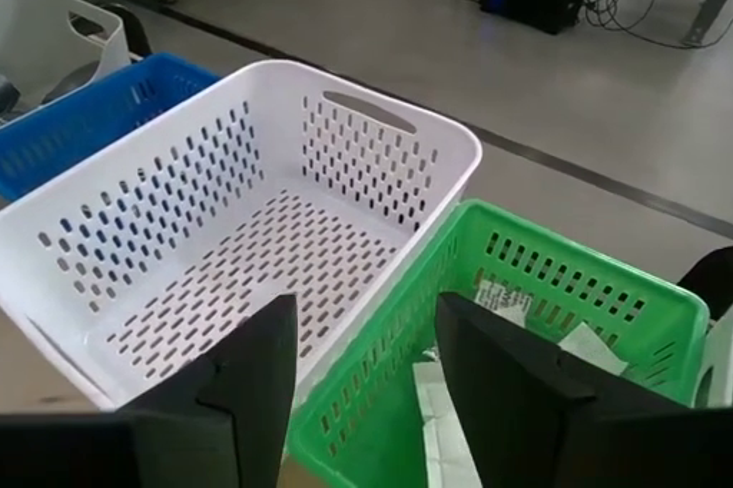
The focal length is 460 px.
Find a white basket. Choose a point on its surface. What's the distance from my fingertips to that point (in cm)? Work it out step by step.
Where the fingertips would meet: pixel (374, 309), depth: about 10.9 cm
White basket: pixel (248, 259), depth: about 28.2 cm
Ahead = object depth - fingertip depth = 28.2 - 10.9 = 17.3 cm
Right of the fingertips: about -6.0 cm
Down from the fingertips: about -0.1 cm
Total distance = sqrt(ahead^2 + right^2 + down^2) = sqrt(17.3^2 + (-6.0)^2 + (-0.1)^2) = 18.3 cm
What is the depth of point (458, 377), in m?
0.091
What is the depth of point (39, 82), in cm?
39.1
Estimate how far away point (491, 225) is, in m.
0.236
